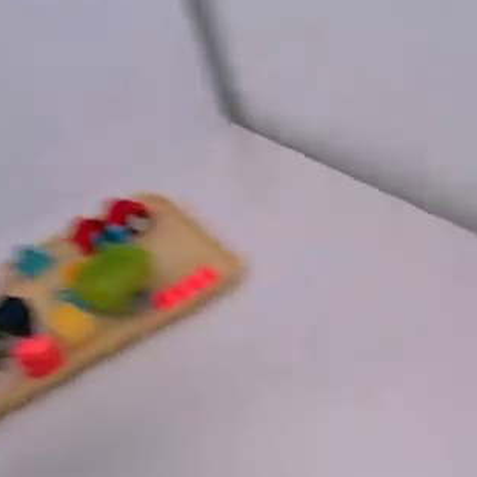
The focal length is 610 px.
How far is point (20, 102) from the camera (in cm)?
77.3
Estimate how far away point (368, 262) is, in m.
0.551
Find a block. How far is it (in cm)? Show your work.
Pixel: (37, 354)
Opposite edges: (21, 364), (59, 344)
Apparent size = √((59 − 21)² + (364 − 344)²) = 43 px
Actual size ≈ 3.8 cm
Distance from the camera = focal length × actual size ÷ apparent size = 610 × 3.8 ÷ 43 = 53.9 cm
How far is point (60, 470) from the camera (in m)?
0.461
